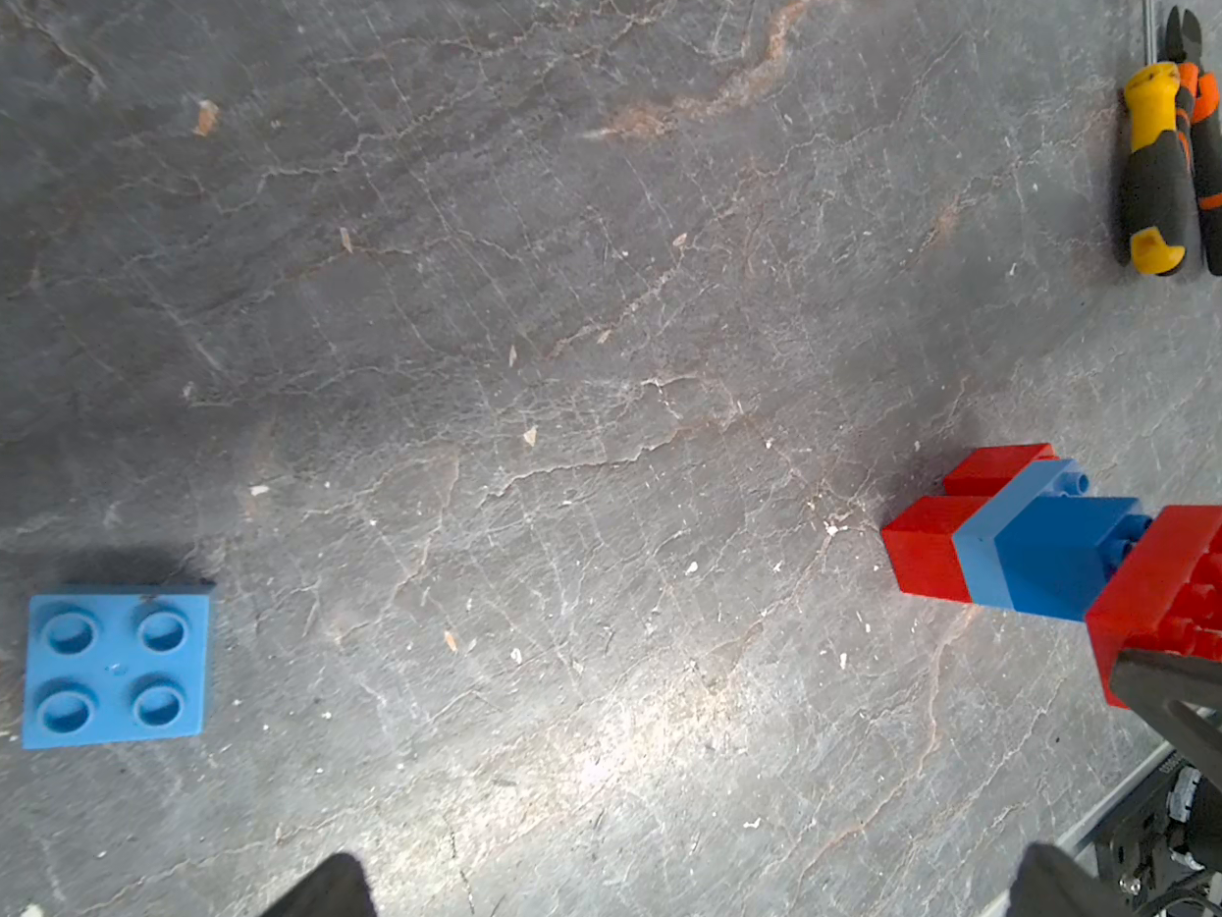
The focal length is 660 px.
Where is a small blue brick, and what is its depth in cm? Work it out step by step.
Location: (119, 641)
Edges: (115, 587), (115, 741)
Span in the image = 741 - 587 = 154 px
Physical span ≈ 3.3 cm
Distance from the camera = focal length × physical span / span in the image = 660 × 3.3 / 154 = 14.1 cm
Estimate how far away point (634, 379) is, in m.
0.235
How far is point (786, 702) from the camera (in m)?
0.277
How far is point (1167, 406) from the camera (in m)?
0.439
